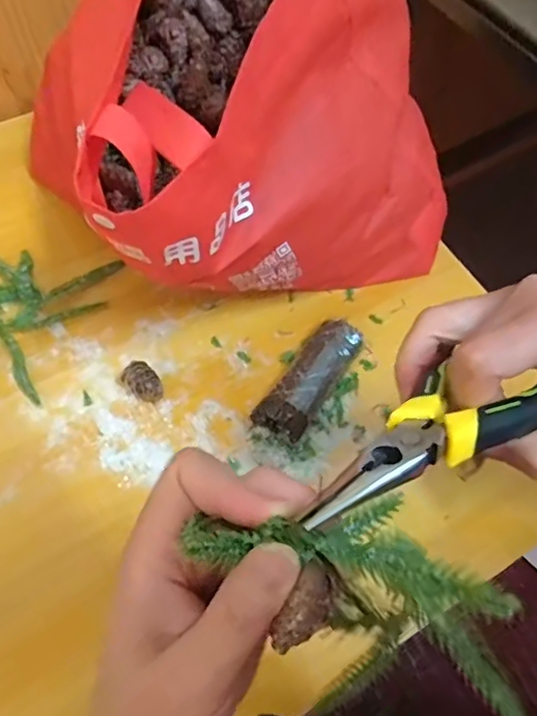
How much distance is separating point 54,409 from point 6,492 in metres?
0.068

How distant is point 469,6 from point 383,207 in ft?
1.237

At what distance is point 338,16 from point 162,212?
0.192 m

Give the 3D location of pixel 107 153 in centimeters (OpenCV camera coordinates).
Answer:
(-8.1, -10.3, 31.3)

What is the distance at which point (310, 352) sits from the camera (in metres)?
0.458

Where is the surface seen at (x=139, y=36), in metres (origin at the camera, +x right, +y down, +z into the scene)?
(-0.101, -0.256, 0.493)

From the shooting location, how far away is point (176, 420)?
459 mm

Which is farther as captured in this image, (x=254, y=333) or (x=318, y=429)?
(x=254, y=333)

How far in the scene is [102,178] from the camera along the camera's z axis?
31.7cm

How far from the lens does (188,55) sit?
505mm

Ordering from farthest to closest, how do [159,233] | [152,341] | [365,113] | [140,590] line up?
[152,341] > [365,113] > [159,233] > [140,590]

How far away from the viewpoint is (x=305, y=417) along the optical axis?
0.431 meters

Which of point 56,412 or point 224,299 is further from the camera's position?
point 224,299

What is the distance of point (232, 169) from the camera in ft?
1.159

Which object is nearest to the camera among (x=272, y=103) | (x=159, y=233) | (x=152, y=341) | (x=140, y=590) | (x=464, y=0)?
(x=140, y=590)

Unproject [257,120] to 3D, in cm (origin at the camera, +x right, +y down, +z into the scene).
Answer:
(-0.5, -14.1, 36.0)

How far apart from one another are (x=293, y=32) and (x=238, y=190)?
3.83 inches

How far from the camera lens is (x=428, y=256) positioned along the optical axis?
1.707 ft

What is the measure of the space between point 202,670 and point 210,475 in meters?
0.059

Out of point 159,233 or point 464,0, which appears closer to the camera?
point 159,233

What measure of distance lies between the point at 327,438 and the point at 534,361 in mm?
245

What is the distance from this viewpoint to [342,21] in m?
0.394

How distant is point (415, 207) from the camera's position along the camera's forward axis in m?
0.495
